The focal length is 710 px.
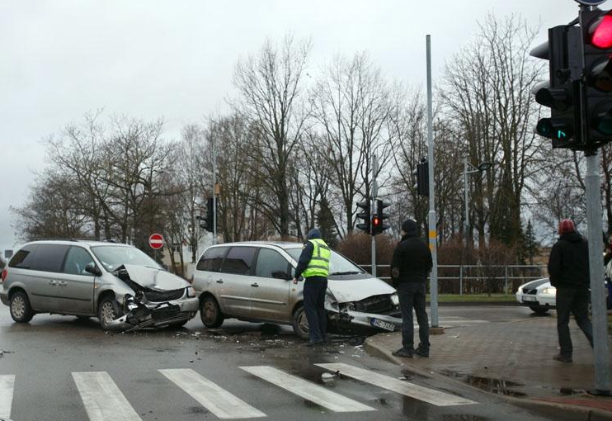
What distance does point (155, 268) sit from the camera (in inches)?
589

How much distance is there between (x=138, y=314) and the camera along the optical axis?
13515 millimetres

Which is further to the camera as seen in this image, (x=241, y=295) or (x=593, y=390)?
(x=241, y=295)

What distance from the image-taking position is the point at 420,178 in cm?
1371

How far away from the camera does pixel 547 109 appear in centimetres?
3782

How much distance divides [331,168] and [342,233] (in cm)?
510

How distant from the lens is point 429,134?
13370 millimetres

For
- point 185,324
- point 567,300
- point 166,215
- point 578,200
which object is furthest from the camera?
point 166,215

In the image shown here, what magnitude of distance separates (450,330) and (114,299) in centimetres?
658

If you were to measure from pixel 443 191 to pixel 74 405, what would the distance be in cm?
4105

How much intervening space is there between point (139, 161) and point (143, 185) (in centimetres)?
154

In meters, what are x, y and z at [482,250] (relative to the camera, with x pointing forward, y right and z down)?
(30.38, 7.58, 1.71)

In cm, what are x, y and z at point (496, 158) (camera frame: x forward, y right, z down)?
(4249, 1138, -309)

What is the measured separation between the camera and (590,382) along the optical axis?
793 cm

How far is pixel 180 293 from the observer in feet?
46.8

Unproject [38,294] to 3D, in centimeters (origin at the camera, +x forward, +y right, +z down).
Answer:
(1497, -567, 177)

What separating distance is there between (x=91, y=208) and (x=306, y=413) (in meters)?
38.5

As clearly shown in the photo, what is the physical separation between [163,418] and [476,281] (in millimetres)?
25087

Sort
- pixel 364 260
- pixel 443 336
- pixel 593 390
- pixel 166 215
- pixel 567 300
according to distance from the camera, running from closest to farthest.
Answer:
pixel 593 390, pixel 567 300, pixel 443 336, pixel 364 260, pixel 166 215

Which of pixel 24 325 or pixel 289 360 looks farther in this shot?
pixel 24 325

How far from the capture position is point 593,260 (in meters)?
6.91

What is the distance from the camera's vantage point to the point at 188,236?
61677mm

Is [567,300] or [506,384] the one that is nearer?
[506,384]
